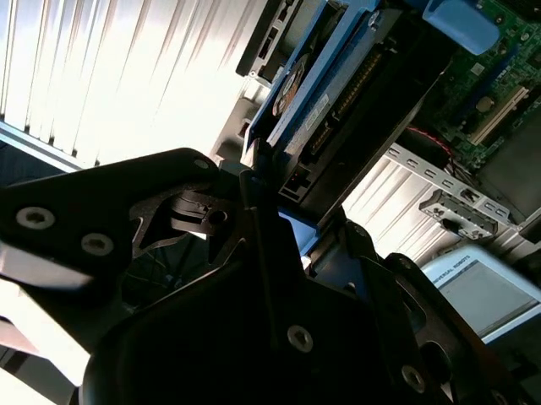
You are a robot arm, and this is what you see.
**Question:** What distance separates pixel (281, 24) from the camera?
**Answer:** approximately 274 millimetres

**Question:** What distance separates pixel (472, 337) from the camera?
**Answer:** approximately 101 millimetres

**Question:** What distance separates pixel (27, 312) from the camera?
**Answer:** approximately 66 millimetres

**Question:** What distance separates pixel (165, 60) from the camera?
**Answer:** approximately 459 millimetres

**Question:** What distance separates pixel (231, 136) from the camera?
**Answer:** approximately 501 millimetres

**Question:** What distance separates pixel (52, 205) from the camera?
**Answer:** approximately 71 millimetres

